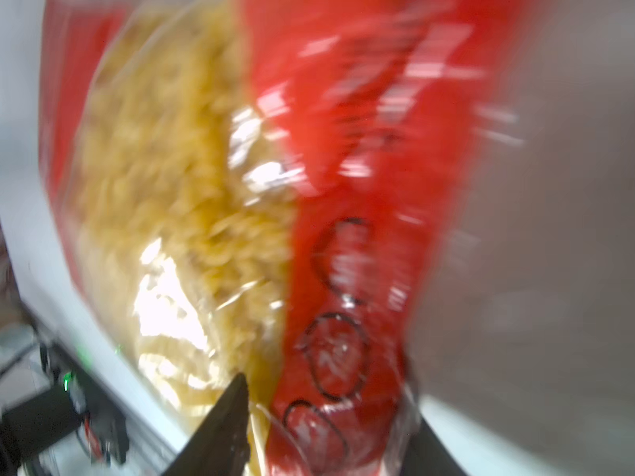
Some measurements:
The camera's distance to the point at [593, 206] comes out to 6.7 cm.
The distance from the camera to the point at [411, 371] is 10.3 cm.
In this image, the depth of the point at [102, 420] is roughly 30.6 cm.
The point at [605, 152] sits 6.4 cm from the camera.
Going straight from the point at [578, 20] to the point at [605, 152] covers 2.9 cm.
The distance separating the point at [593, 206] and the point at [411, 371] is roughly 7.3 cm.
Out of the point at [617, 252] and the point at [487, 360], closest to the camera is the point at [617, 252].
